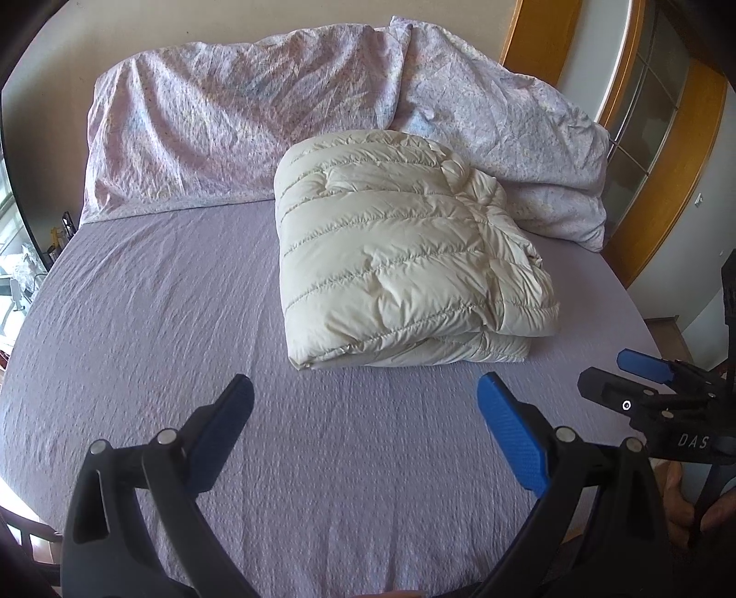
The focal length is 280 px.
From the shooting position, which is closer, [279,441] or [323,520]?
[323,520]

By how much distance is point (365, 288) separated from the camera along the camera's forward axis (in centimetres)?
20.4

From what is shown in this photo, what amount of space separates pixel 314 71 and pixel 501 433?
0.478 meters

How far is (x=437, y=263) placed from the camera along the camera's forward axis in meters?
0.209

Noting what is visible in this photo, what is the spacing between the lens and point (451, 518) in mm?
174

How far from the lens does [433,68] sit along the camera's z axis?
352 mm

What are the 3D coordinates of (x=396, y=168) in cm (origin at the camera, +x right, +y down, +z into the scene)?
(3.2, -14.3, 28.1)

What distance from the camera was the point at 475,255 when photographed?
227 millimetres

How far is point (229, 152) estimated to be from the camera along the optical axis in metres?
0.350

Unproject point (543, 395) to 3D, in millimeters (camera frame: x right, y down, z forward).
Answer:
(202, 108, 266)

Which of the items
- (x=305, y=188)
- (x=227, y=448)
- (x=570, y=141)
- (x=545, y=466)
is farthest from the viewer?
(x=570, y=141)

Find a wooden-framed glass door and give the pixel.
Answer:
(652, 137)

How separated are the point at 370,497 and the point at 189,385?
0.180 meters

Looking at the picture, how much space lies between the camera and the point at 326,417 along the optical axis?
0.219m

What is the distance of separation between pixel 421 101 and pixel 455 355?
0.404 metres

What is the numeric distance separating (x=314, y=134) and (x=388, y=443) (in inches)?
15.97

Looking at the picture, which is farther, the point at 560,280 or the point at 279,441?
the point at 560,280

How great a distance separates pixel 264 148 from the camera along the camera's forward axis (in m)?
0.353

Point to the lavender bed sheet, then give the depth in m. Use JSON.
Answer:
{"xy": [161, 322], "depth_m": 0.238}
